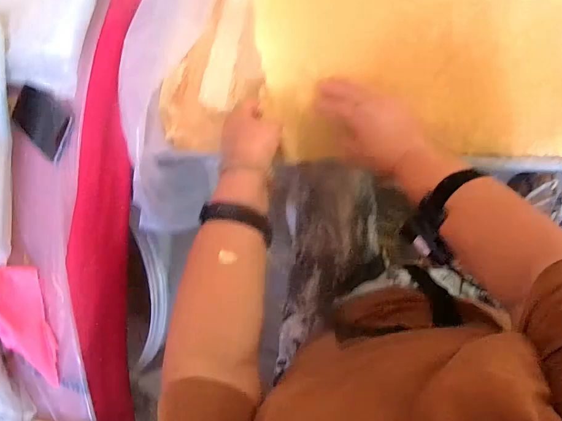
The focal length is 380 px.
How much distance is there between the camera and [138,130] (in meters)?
0.435

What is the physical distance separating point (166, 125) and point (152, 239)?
0.805 ft

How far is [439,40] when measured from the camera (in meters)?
0.460

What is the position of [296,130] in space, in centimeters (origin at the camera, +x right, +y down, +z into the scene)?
(2.1, -10.9, 51.0)

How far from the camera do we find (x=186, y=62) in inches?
21.59

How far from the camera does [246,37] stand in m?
0.521

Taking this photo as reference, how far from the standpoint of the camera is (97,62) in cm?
46.8

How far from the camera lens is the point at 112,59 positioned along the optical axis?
1.558ft

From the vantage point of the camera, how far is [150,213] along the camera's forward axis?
507mm

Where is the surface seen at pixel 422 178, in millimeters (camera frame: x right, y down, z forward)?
(173, -38, 438)

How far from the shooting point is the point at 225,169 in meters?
0.423

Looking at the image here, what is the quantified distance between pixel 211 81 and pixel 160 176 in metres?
0.159

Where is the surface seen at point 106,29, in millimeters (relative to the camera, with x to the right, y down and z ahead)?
(-272, -257, 472)

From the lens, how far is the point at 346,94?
445 millimetres

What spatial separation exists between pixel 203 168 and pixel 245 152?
17.4 cm
